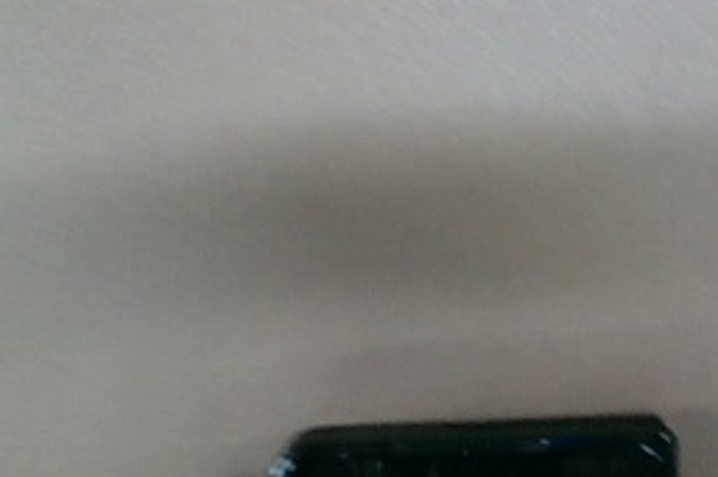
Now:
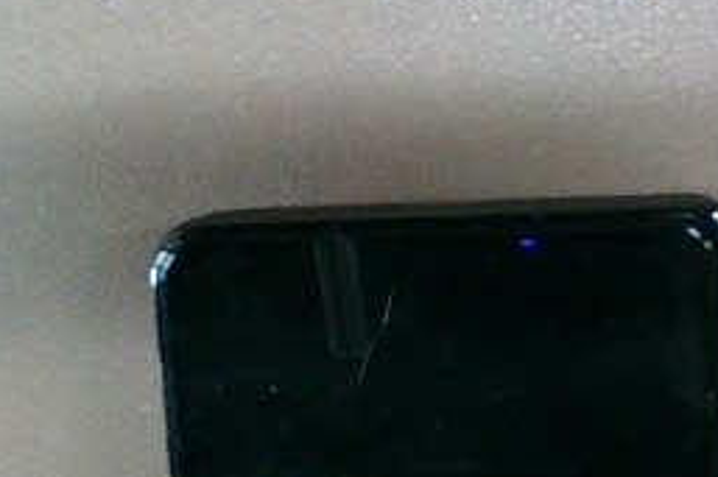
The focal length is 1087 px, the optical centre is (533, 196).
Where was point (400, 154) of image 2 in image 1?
[414, 392]
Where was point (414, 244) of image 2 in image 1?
[424, 464]
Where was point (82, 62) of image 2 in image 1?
[191, 331]
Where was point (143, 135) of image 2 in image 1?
[234, 380]
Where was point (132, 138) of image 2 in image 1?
[226, 382]
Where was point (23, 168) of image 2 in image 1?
[150, 403]
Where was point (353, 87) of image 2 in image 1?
[380, 346]
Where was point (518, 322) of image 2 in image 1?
out of view
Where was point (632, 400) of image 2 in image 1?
out of view
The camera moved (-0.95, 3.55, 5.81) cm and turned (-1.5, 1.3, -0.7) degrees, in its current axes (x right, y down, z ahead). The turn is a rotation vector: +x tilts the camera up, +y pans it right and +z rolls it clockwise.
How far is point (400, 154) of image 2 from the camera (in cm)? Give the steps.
Same point in image 1: (414, 392)
Lens distortion: small
With the camera's turn undone = (414, 392) rotated by (1.5, -1.3, 0.7) degrees = (387, 362)
Parallax in y = 362 - 154 = 208 px
Pixels from centre = 362 - 196 = 166 px
Depth = (focal length · move down - pixels from centre · move ahead) / parallax = (1087 · 3.55 - 166 · 5.81) / 208 = (3858.85 - 964.46) / 208 = 2894.39 / 208 = 13.9 cm
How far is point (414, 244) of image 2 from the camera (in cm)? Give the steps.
Same point in image 1: (424, 464)
Lens distortion: small
With the camera's turn undone = (424, 464) rotated by (1.5, -1.3, 0.7) degrees = (397, 433)
Parallax in y = 433 - 244 = 189 px
Pixels from centre = 433 - 196 = 237 px
Depth = (focal length · move down - pixels from centre · move ahead) / parallax = (1087 · 3.55 - 237 · 5.81) / 189 = (3858.85 - 1376.97) / 189 = 2481.88 / 189 = 13.1 cm
